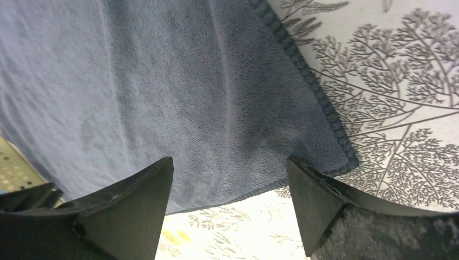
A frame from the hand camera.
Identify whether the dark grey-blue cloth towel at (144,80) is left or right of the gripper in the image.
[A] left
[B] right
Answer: A
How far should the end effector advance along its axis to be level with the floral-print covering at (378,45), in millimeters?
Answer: 7 mm
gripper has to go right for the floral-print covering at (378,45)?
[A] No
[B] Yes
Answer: B
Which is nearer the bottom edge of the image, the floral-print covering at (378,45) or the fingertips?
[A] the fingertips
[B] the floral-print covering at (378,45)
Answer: A
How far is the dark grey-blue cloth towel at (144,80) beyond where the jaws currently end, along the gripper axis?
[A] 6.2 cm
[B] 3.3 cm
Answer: A
